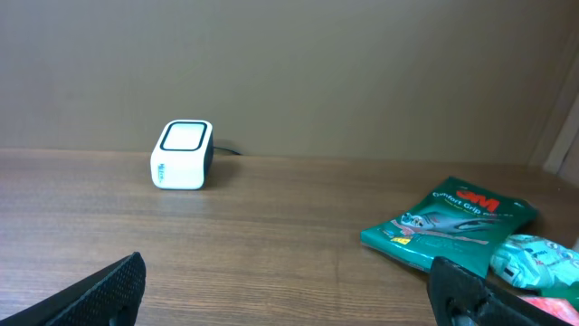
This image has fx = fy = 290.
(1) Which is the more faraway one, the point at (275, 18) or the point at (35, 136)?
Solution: the point at (35, 136)
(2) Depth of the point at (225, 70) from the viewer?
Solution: 0.573 m
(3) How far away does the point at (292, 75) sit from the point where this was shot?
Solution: 0.576 m
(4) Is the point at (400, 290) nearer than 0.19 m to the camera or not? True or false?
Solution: false
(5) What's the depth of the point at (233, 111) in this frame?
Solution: 0.609 m
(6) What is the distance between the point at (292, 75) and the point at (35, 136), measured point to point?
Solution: 0.575 m
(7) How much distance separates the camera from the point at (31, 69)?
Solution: 0.575 m
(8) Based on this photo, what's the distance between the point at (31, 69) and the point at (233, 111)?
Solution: 0.405 m
